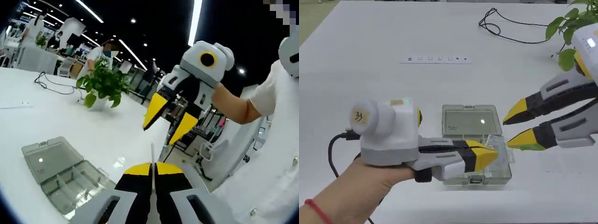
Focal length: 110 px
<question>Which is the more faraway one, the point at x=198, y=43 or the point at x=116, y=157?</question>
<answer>The point at x=116, y=157.</answer>
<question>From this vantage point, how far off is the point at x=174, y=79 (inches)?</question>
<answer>6.5 inches.</answer>
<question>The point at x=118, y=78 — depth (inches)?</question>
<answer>24.6 inches.</answer>
